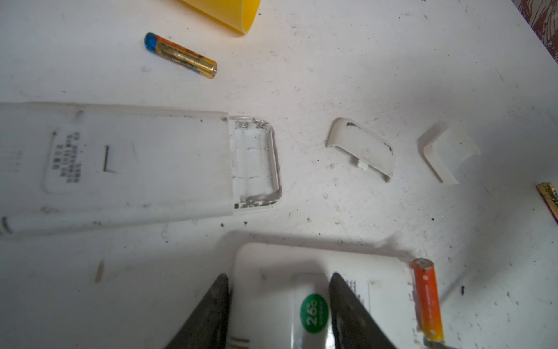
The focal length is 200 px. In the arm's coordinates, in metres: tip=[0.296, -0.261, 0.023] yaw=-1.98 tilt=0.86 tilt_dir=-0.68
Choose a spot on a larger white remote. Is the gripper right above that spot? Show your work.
Larger white remote: at (121, 163)
Spot straight below the gripper: (275, 283)
Gap right in the image ~ -0.074 m
Gap up in the image ~ 0.048 m
Image right, in the arm's axes = (cos(yaw), sin(yaw)) = (cos(-1.98), sin(-1.98)) = (-0.398, -0.917)
Image up, in the arm's axes = (-sin(yaw), cos(yaw)) = (0.917, -0.398)
Move = gap right * image right + gap up * image up = -0.074 * (-0.398, -0.917) + 0.048 * (0.917, -0.398) = (0.073, 0.049) m
Goal = tip + move = (0.296, -0.261) + (0.073, 0.049) = (0.369, -0.212) m
Distance to move = sqrt(0.073**2 + 0.049**2) = 0.088 m
Lined up (within 0.02 m)? 0.088 >= 0.02, so no
